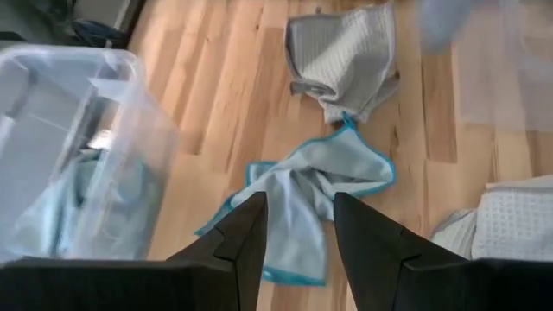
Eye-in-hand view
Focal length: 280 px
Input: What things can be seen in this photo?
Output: Cloths, clear plastic bins, a wooden surface, black gripper fingers
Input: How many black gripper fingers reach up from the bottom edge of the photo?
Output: There are two black gripper fingers.
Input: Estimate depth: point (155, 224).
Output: 384mm.
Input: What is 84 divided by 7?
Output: 84 divided by 7 is 12.
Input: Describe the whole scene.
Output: A black gripper is held over a wooden surface, with a crumpled pale cloth with blue-green edging in front of it. Other light-coloured cloths lie at the top and on the right. A clear plastic bin with cloth inside stands on the left.
